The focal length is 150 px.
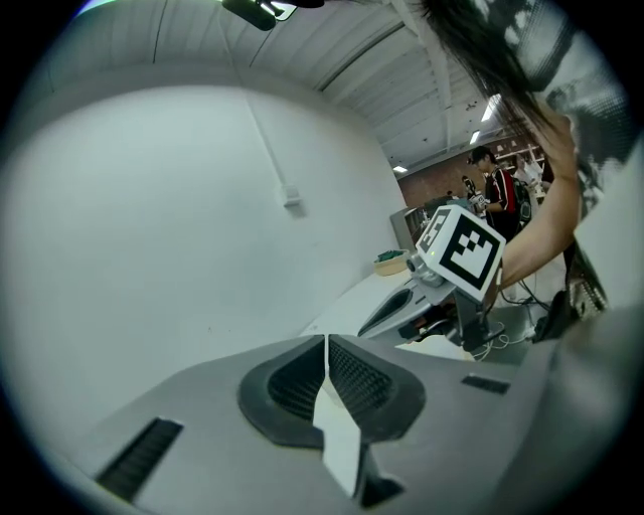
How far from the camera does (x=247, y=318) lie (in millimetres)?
497

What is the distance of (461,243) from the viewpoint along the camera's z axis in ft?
0.34

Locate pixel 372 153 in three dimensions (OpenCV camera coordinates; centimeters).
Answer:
(61.7, -129.4, 164.4)

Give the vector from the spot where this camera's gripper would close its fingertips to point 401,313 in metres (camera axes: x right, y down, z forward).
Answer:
(0.082, 0.012, 0.046)

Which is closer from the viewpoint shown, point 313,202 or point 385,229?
point 313,202

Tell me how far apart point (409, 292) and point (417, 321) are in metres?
0.04

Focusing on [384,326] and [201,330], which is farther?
[201,330]

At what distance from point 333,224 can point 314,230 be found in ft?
0.53

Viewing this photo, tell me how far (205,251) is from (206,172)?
32.4 cm

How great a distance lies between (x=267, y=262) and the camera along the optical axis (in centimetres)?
59.0

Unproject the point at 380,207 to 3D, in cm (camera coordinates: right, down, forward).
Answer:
(56.7, -48.2, 141.4)

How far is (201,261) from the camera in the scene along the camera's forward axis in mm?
433

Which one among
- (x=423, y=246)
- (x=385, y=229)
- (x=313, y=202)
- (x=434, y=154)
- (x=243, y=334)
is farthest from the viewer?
(x=434, y=154)

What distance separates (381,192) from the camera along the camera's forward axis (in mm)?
1517

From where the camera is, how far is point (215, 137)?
0.49 metres

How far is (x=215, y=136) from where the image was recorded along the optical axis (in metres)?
0.49

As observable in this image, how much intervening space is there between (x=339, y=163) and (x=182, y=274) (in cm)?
119.5

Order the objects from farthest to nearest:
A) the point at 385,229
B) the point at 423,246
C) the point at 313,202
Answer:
the point at 385,229, the point at 313,202, the point at 423,246

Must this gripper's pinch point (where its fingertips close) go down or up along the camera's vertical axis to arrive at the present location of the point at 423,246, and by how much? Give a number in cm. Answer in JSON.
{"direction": "up", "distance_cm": 6.4}

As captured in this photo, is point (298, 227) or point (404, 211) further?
point (404, 211)

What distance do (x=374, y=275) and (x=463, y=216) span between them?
2.798ft

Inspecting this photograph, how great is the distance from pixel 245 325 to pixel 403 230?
5.176 feet

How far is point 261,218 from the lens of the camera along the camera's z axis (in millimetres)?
601

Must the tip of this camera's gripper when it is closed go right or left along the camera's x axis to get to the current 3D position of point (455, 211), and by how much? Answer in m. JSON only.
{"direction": "right", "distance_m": 0.109}

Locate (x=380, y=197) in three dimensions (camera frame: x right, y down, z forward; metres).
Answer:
(0.596, -0.611, 1.468)

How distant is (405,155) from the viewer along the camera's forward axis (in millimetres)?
3754

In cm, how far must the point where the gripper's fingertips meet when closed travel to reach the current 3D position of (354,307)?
59.7
